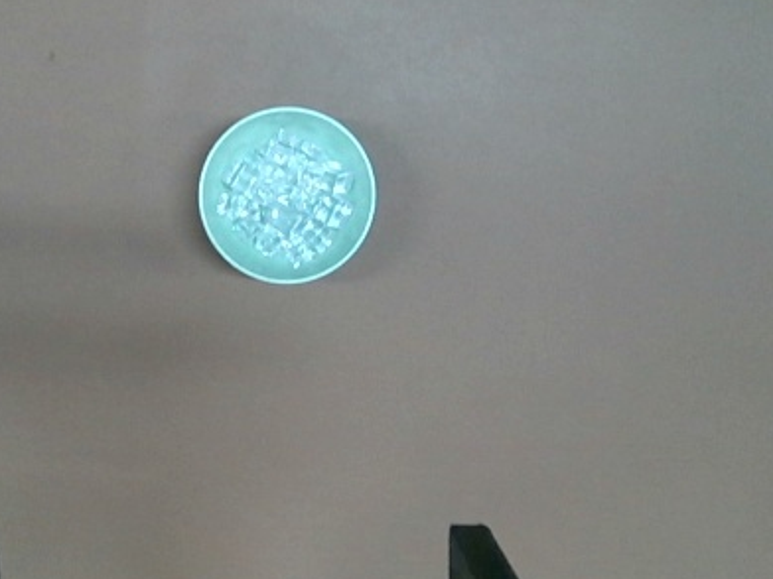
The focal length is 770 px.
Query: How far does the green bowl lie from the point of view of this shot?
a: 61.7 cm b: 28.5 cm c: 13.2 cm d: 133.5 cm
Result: a
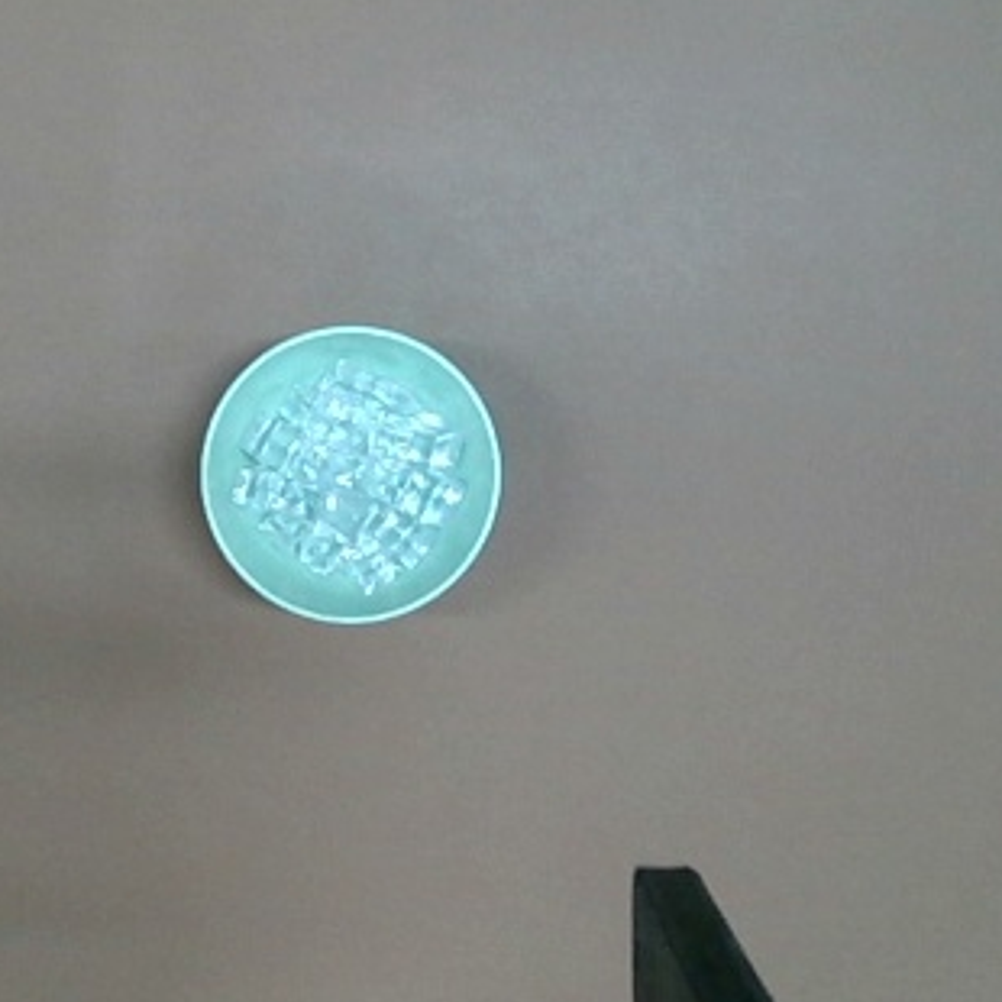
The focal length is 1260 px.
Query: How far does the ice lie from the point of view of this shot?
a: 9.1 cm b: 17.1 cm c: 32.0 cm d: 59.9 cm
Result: d
